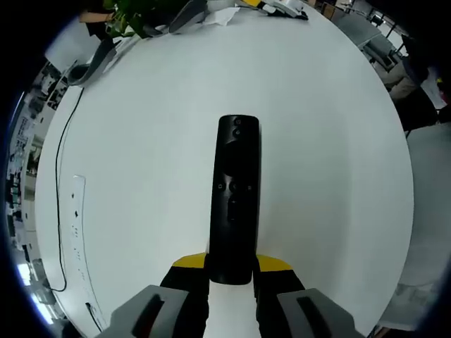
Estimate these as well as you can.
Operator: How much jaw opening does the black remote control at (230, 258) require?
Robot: 0.034 metres
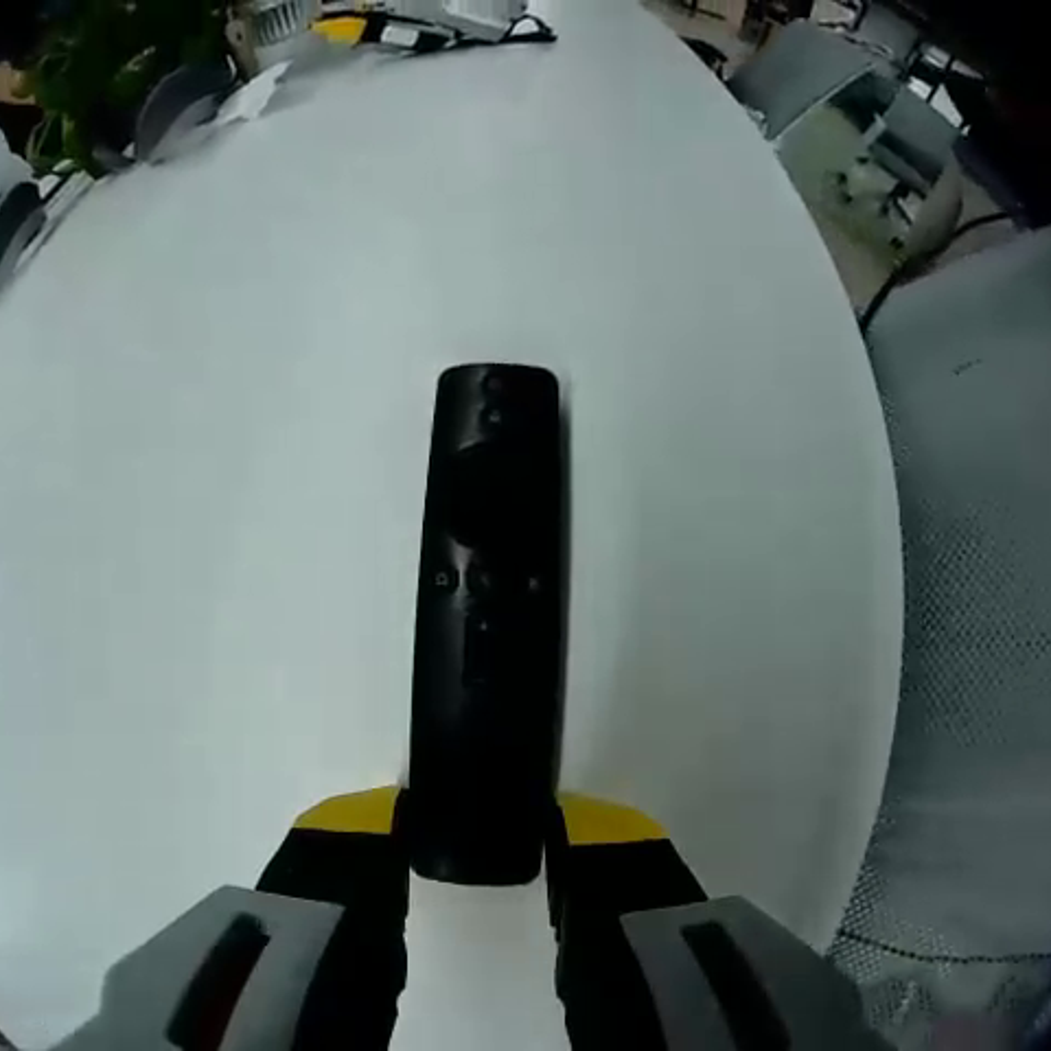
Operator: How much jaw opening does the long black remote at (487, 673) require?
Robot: 0.035 metres
